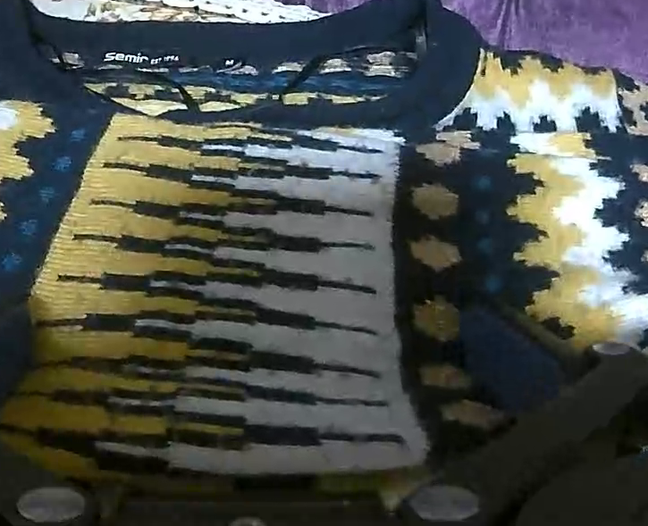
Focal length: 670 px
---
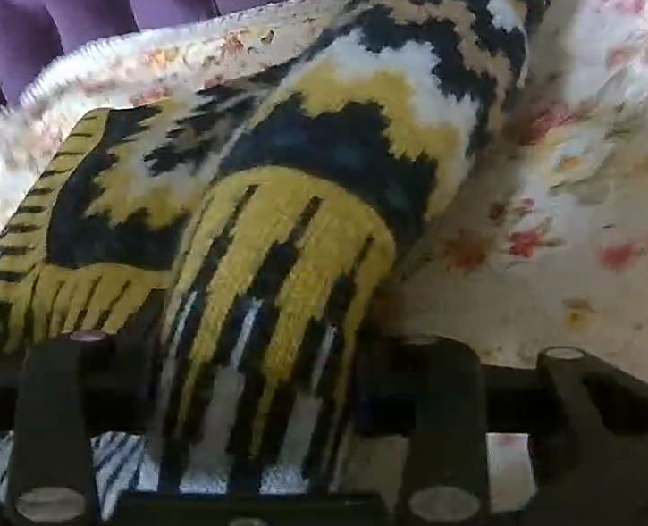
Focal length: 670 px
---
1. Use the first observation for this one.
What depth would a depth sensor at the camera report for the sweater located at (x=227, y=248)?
6.1 inches
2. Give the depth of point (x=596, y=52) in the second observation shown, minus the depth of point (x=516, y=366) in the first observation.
4.8 inches
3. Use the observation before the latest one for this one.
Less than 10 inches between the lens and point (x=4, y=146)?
yep
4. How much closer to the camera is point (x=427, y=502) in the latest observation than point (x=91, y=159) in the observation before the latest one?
4.3 inches
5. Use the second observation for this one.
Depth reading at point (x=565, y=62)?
9.3 inches
